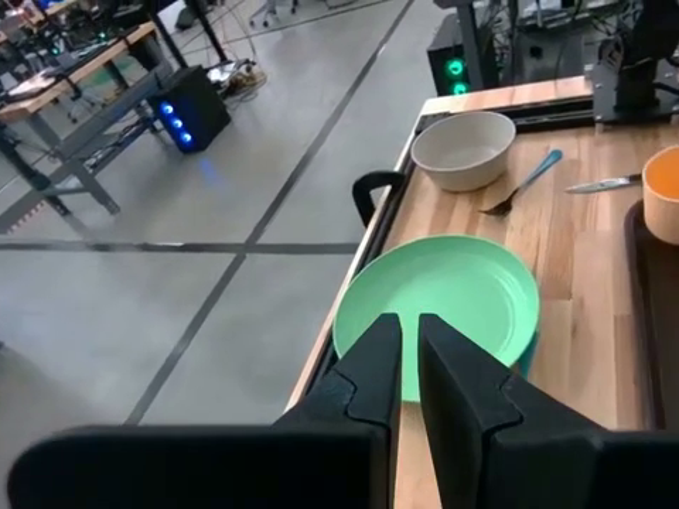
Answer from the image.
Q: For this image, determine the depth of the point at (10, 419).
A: I'd estimate 215.0 cm.
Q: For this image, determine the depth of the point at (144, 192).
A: I'd estimate 344.3 cm.
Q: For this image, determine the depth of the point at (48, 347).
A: I'd estimate 245.9 cm.
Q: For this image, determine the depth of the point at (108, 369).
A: I'd estimate 215.8 cm.
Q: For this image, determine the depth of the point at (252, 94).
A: I'd estimate 413.0 cm.
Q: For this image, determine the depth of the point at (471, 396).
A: I'd estimate 7.2 cm.
